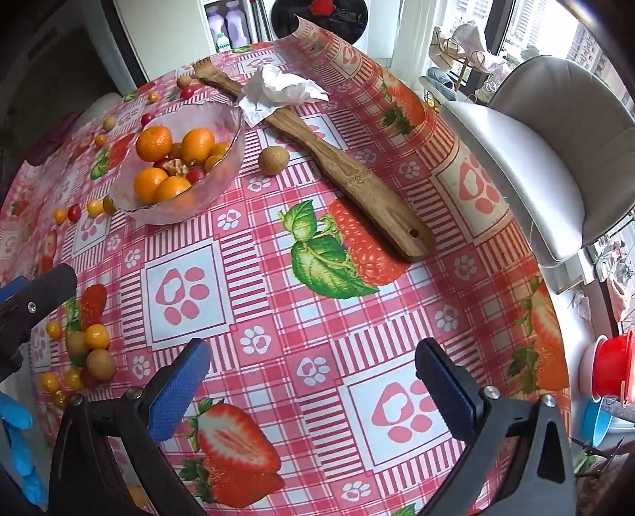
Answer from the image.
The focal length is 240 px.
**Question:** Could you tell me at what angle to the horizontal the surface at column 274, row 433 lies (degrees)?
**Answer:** 0

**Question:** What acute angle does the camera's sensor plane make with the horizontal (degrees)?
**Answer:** 24

